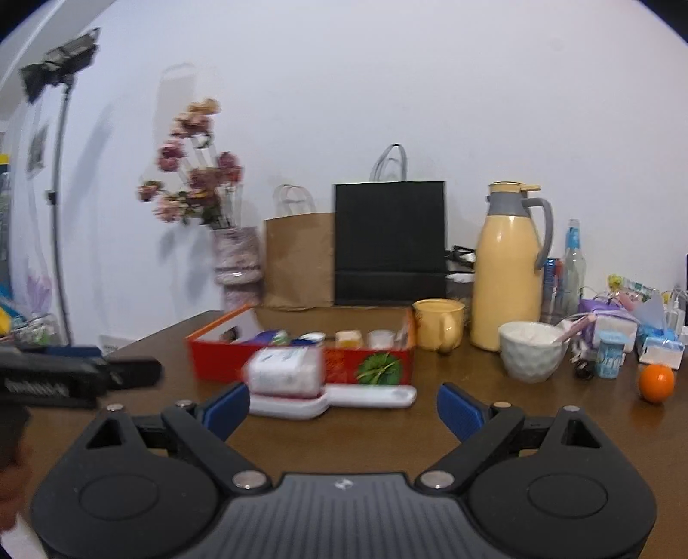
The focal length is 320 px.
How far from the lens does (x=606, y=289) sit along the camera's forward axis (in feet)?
2.116

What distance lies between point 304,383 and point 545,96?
88.1 cm

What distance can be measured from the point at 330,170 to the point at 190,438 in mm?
802

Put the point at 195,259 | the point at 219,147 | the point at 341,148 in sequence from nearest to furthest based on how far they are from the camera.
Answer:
the point at 341,148, the point at 219,147, the point at 195,259

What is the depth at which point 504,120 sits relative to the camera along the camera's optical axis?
0.624m

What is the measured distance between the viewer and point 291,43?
69.1 cm

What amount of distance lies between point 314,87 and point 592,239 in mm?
845

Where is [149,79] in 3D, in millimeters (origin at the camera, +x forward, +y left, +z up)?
(821, 763, 896)

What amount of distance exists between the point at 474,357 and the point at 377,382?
219mm

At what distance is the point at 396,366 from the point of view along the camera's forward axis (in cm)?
39.1

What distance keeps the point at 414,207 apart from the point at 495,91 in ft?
1.359

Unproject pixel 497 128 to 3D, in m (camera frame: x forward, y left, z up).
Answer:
(0.636, -0.376, 0.450)

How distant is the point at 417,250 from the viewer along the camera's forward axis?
659 mm

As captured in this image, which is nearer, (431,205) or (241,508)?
(241,508)

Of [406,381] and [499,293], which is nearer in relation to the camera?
[406,381]

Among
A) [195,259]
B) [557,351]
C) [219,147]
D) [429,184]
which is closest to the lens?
[557,351]

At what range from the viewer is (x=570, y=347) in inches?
20.60

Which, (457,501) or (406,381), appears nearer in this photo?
(457,501)

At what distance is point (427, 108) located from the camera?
2.190 feet

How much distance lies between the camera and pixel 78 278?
114.6 cm

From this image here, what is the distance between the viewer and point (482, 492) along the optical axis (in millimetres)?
50

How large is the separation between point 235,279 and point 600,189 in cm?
99.2

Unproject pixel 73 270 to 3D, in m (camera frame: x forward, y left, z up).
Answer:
(1.146, 1.350, 0.197)
